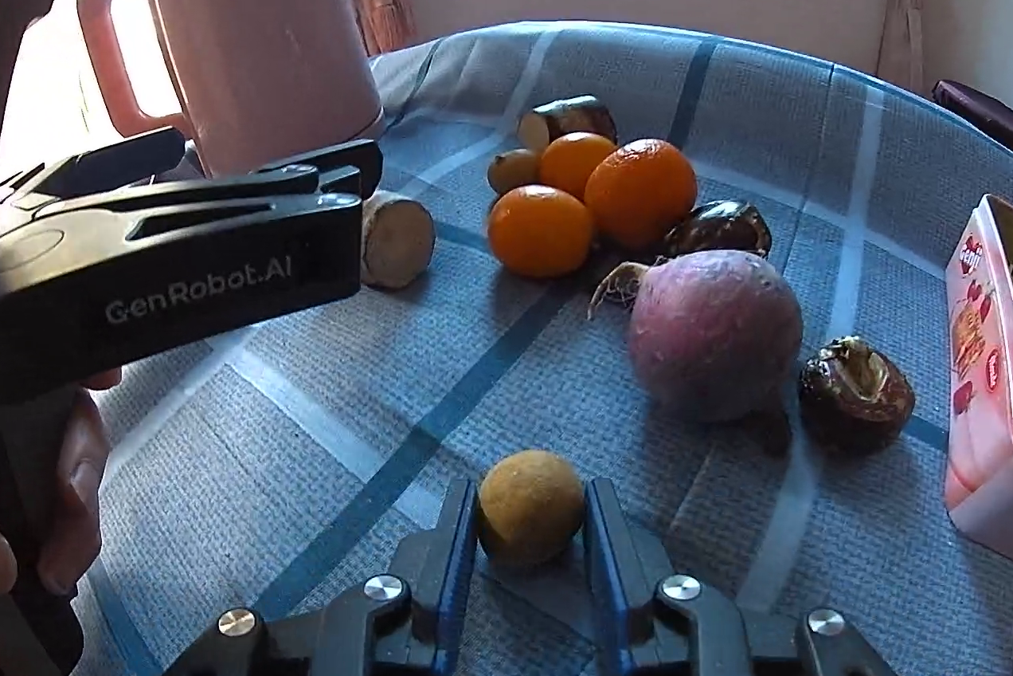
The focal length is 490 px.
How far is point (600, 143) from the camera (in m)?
0.203
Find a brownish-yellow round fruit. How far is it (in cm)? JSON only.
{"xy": [530, 493], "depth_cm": 10.7}
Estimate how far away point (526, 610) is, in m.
0.111
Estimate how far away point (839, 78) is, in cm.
19.7
